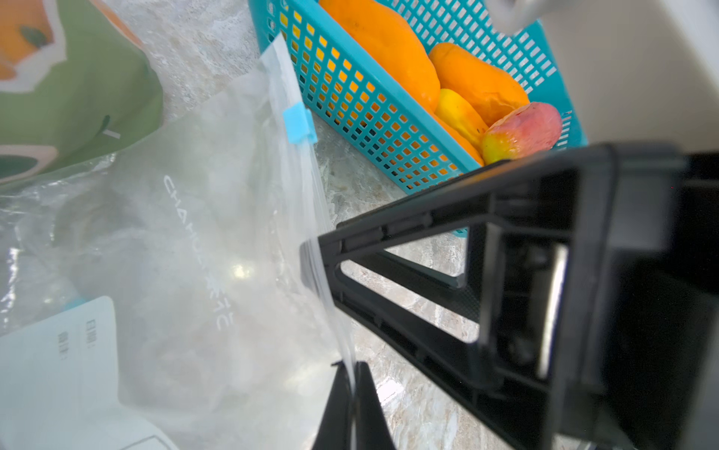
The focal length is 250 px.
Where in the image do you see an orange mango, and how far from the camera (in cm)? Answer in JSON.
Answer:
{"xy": [384, 43], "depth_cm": 24.1}

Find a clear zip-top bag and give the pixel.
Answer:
(194, 241)

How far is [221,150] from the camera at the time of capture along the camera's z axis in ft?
0.693

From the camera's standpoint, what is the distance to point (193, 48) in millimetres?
222

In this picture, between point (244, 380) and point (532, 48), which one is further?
point (532, 48)

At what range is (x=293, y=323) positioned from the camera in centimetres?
20.3

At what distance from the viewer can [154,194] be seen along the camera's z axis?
185mm

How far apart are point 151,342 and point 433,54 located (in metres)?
0.392

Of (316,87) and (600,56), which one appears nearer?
(600,56)

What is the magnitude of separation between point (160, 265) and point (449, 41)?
40.5cm

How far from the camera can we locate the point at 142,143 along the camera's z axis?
0.188 metres

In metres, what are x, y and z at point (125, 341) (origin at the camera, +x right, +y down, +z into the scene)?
(-0.146, 0.067, 0.160)

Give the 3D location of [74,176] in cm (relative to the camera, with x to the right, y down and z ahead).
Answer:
(-18.8, -3.3, 16.8)

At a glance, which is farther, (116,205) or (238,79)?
(238,79)

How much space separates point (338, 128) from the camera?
0.811 feet

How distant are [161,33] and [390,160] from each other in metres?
0.221

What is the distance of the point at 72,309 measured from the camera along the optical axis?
0.153m

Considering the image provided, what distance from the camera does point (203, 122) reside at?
210 millimetres

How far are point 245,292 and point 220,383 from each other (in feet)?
0.193
